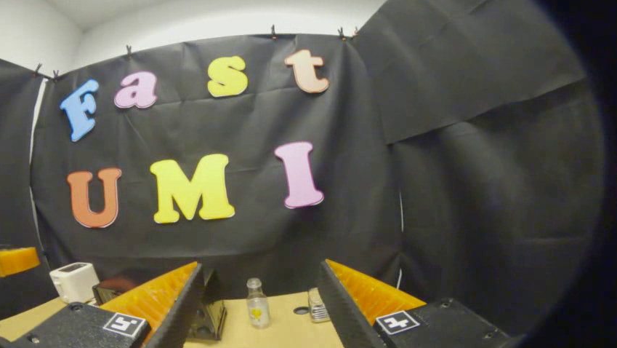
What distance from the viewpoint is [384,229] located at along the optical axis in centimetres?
99.9

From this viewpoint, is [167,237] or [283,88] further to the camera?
[283,88]

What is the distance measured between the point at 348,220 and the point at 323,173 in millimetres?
249

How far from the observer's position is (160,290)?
0.292ft

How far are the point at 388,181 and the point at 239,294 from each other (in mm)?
842

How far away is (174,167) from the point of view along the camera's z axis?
2.838 ft

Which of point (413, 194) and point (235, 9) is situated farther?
point (235, 9)

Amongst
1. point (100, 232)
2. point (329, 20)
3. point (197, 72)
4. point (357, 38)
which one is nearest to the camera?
point (100, 232)

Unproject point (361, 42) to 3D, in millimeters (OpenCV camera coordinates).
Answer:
(352, -834, 1126)

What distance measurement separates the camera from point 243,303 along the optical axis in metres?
0.680

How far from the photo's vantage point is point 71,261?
1.954ft

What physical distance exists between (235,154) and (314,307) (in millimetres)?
724

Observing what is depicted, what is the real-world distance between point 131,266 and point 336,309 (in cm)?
103.9

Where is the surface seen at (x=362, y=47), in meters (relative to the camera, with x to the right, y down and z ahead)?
(0.349, -0.792, 1.129)

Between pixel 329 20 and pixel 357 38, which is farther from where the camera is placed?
pixel 329 20

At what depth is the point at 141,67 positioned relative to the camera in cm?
84.9

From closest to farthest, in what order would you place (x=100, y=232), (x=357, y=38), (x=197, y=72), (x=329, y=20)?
(x=100, y=232) < (x=197, y=72) < (x=357, y=38) < (x=329, y=20)

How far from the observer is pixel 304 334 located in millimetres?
483

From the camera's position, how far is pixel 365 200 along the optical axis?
39.41 inches

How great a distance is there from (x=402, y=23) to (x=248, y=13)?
113.5 cm

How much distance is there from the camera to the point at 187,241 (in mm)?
822

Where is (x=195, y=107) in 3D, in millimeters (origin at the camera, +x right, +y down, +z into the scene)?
(-488, -343, 928)

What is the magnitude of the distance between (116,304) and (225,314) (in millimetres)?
685
